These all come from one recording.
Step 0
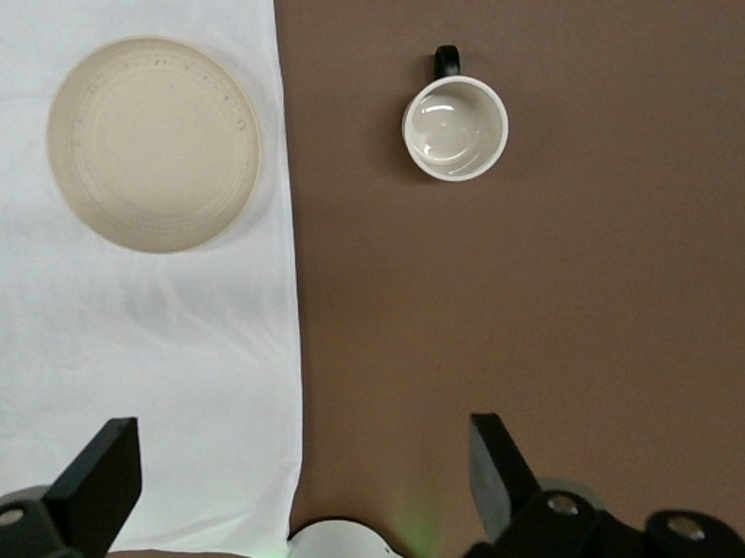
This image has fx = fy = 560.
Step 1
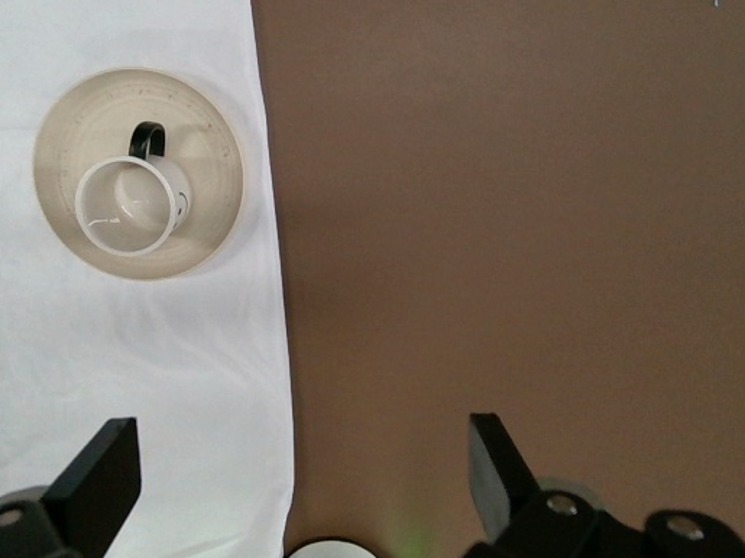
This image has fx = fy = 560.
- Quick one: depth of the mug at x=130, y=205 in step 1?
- about 23.6 inches
